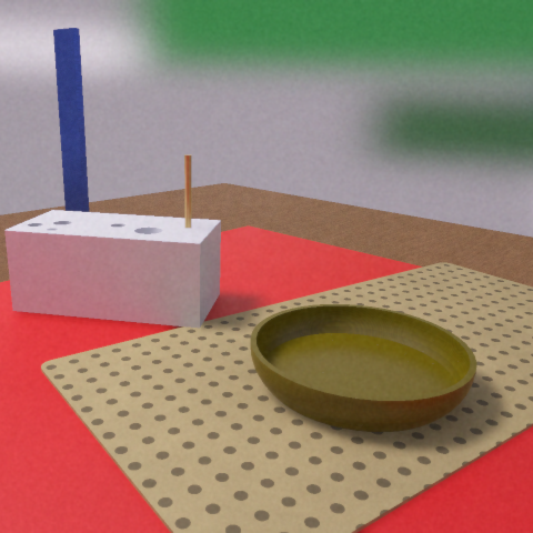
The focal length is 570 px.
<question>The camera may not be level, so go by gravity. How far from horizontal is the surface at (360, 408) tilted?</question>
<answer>83 deg</answer>
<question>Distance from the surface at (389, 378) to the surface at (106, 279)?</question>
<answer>239 millimetres</answer>
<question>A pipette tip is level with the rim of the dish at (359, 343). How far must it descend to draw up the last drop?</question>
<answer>21 millimetres</answer>
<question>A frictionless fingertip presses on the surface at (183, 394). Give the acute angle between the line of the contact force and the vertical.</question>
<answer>0 deg</answer>
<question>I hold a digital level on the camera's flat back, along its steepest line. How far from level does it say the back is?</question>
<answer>73 deg</answer>
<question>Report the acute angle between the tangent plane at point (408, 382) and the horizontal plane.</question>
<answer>0 deg</answer>
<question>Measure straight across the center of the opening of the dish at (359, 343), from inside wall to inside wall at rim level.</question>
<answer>140 millimetres</answer>
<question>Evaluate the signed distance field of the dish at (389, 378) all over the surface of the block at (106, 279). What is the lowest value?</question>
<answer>67 millimetres</answer>
